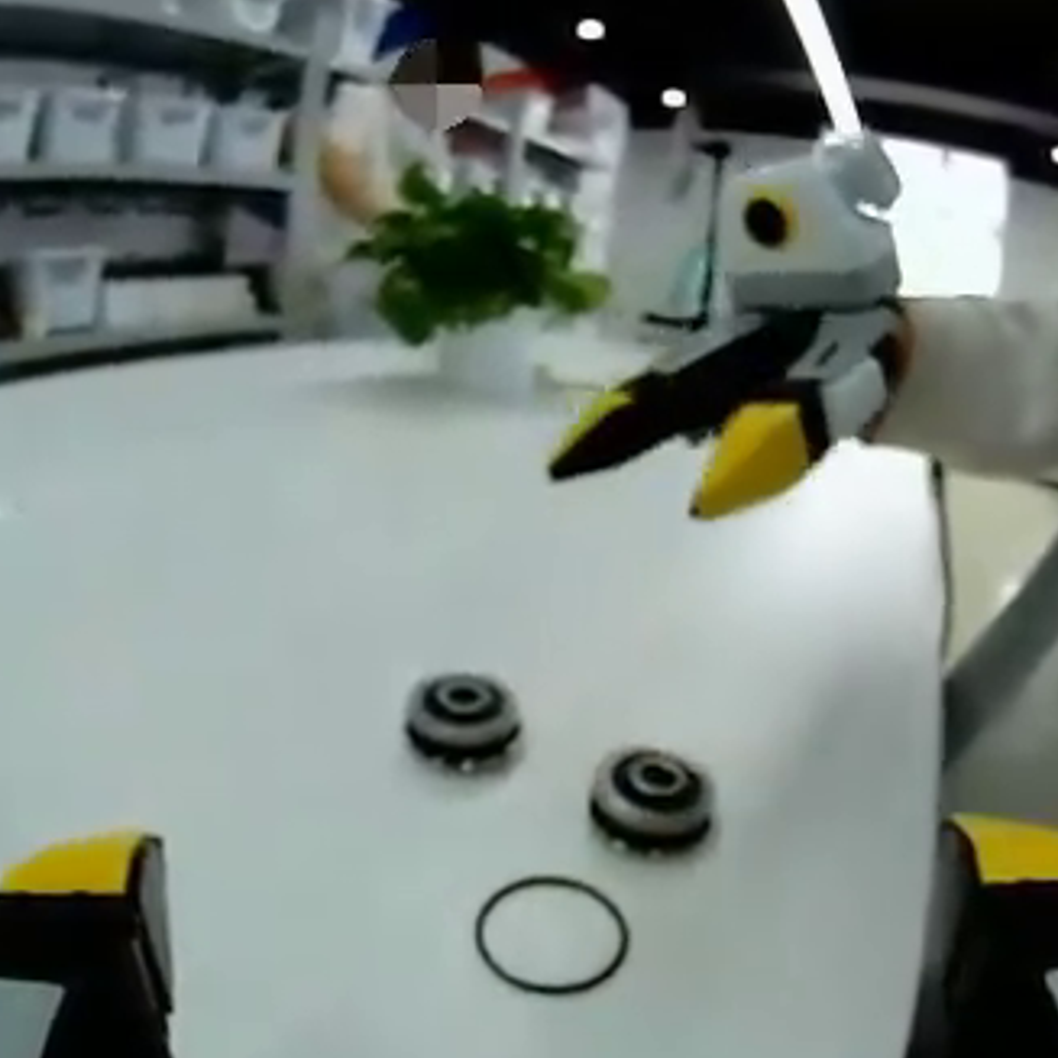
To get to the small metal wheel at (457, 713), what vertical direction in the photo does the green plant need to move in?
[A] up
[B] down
B
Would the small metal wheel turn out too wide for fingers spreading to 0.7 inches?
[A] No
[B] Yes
B
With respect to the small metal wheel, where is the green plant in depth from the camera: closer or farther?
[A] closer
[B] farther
B
